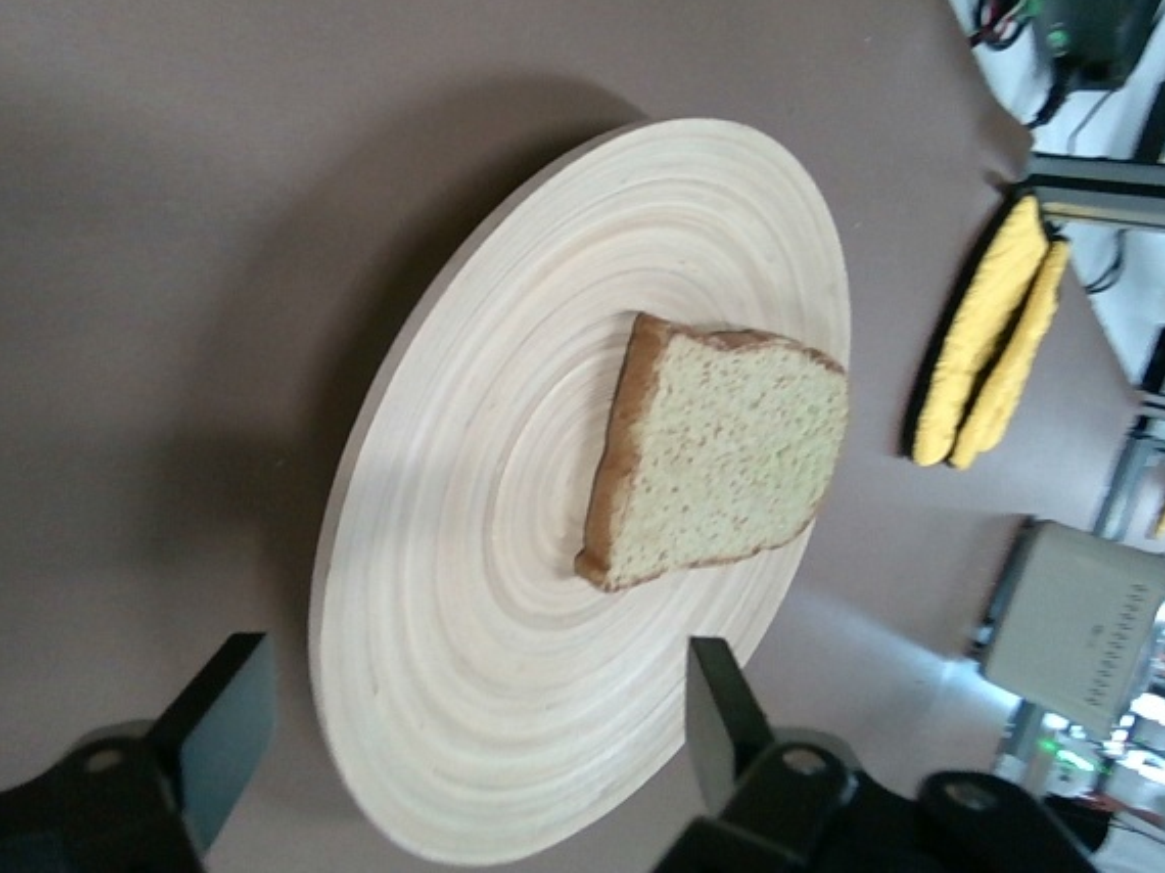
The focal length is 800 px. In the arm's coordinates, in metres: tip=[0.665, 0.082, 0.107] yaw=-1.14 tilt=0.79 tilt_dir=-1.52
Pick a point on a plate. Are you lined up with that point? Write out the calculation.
Plate: pixel (501, 698)
Spot straight below the gripper: (319, 566)
Offset right in the image ≈ 0.083 m
Offset up in the image ≈ -0.111 m
Image right, in the arm's axes = (cos(yaw), sin(yaw)) = (cos(-1.14), sin(-1.14)) = (0.418, -0.909)
Image up, in the arm's axes = (-sin(yaw), cos(yaw)) = (0.909, 0.418)
Move = offset right × image right + offset up × image up = 0.083 × (0.418, -0.909) + (-0.111) × (0.909, 0.418) = (-0.066, -0.122) m
New position = tip + move = (0.665, 0.082) + (-0.066, -0.122) = (0.599, -0.040) m
Length of the move = √((-0.066)² + (-0.122)²) = 0.139 m
Lined up (within 0.02 m)? 0.139 ≥ 0.02, so no
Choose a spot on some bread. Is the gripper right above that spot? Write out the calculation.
Bread: pixel (728, 424)
Spot straight below the gripper: (319, 566)
Offset right in the image ≈ 0.200 m
Offset up in the image ≈ -0.019 m, ignoring height (the point only appears above the landing spot because of the viewpoint)
Image right, in the arm's axes = (cos(yaw), sin(yaw)) = (cos(-1.14), sin(-1.14)) = (0.418, -0.909)
Image up, in the arm's axes = (-sin(yaw), cos(yaw)) = (0.909, 0.418)
Move = offset right × image right + offset up × image up = 0.200 × (0.418, -0.909) + (-0.019) × (0.909, 0.418) = (0.066, -0.190) m
New position = tip + move = (0.665, 0.082) + (0.066, -0.190) = (0.731, -0.108) m
Length of the move = √(0.066² + (-0.190)²) = 0.201 m
Lined up (within 0.02 m)? 0.201 ≥ 0.02, so no
